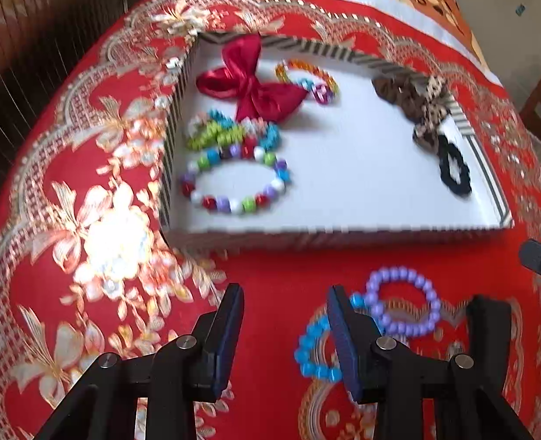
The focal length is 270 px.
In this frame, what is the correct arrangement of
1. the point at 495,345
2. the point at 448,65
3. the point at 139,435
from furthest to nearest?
1. the point at 448,65
2. the point at 495,345
3. the point at 139,435

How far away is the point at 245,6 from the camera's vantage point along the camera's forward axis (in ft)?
0.992

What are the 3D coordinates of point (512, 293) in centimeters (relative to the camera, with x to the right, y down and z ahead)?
(28.2, 8.3, 21.2)

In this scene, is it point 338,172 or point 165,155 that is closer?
point 165,155

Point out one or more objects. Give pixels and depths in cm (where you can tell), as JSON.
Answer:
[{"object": "multicolour bead bracelet", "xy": [235, 183]}, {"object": "leopard scrunchie", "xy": [418, 109], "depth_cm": 26.6}, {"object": "rainbow bracelet", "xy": [307, 76]}, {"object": "red bow", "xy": [250, 85], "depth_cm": 22.0}, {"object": "purple bracelet", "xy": [403, 306]}, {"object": "black scrunchie", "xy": [453, 166], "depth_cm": 26.2}]

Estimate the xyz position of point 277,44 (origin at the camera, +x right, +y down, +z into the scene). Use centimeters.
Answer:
(0.6, -19.5, 25.4)

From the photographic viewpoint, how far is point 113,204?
0.580ft

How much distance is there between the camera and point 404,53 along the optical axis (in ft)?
1.109

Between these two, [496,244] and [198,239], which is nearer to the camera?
[198,239]

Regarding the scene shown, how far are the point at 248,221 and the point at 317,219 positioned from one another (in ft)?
0.170

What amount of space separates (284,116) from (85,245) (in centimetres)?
18.7

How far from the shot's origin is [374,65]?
0.280 meters

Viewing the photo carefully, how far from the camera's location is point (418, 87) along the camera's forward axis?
11.80 inches

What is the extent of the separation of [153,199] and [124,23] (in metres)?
0.315

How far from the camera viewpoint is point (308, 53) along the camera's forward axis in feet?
0.873

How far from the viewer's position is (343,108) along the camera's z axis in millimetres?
260

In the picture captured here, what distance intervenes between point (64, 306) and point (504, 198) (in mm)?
418

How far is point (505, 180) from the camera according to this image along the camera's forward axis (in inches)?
11.63
